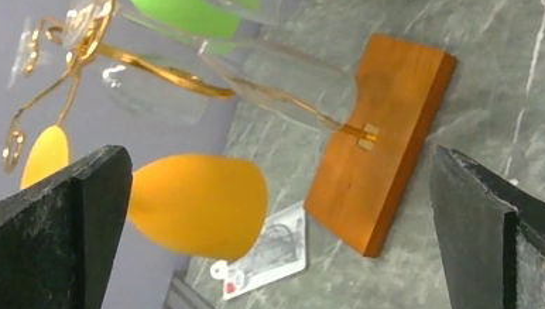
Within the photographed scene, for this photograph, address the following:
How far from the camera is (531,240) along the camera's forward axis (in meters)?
0.086

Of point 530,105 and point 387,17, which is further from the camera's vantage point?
point 387,17

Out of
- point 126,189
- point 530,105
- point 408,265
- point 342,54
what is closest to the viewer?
point 126,189

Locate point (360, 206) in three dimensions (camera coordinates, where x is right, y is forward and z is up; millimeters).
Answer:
(88, 616, -51)

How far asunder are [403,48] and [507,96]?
0.435 feet

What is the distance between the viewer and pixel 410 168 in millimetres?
591

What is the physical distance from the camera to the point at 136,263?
0.929 metres

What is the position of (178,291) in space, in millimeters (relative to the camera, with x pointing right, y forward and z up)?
(-136, 931, -197)

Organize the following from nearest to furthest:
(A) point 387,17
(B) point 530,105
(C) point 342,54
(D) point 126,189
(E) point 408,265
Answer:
(D) point 126,189
(B) point 530,105
(E) point 408,265
(A) point 387,17
(C) point 342,54

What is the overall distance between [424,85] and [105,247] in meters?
0.487

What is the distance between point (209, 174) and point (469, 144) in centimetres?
23.5

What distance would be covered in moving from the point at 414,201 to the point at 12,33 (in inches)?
21.52

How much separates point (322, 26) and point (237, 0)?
30.9cm

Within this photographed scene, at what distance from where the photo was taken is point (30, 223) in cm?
10.1

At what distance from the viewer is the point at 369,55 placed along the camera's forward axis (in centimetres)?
66.2

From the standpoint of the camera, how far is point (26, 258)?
9.9 cm

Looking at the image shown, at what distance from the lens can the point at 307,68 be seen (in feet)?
1.623

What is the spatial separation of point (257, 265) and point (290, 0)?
0.374m

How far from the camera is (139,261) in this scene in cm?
93.2

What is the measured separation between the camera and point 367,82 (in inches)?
25.61

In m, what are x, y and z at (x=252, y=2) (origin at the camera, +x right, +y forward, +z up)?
(-0.017, 0.501, 0.127)

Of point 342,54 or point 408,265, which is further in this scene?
point 342,54

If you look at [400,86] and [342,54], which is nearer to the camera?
[400,86]
